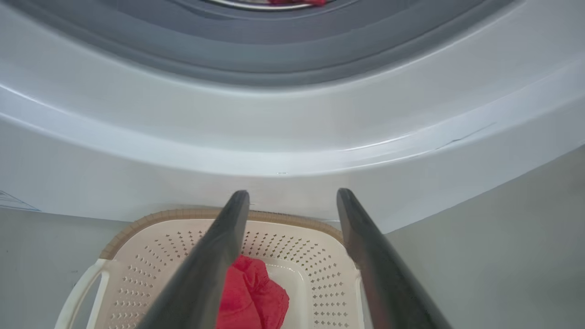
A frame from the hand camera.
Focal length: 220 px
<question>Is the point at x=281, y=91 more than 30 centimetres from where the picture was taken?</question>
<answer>no</answer>
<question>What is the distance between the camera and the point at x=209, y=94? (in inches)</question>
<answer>I'd estimate 6.7 inches.</answer>
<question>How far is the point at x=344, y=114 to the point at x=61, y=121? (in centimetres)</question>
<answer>About 23.6 centimetres.</answer>
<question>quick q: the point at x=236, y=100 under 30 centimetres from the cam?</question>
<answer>yes</answer>
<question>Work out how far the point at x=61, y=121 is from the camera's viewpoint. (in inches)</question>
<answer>6.8 inches from the camera.</answer>
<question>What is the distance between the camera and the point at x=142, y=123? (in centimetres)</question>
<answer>Somewhere near 18.9 centimetres.</answer>
